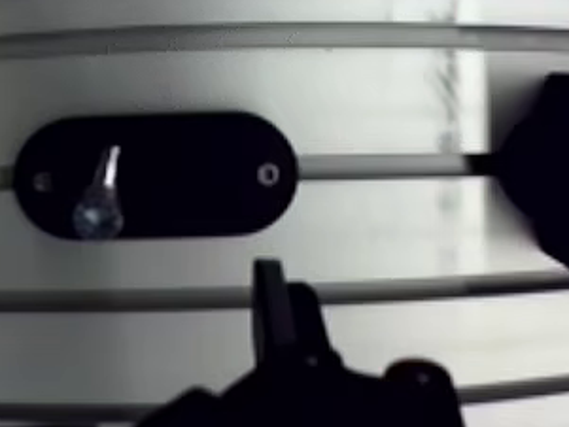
The spot at [191, 312] appears at a camera distance of 28 centimeters.
Along the camera's viewing axis, the spot at [57, 72] is 26 centimeters out.
The spot at [433, 273] and the spot at [57, 72] are 17 centimeters apart.
Measured from the camera, the spot at [241, 274] is 28 centimeters away.
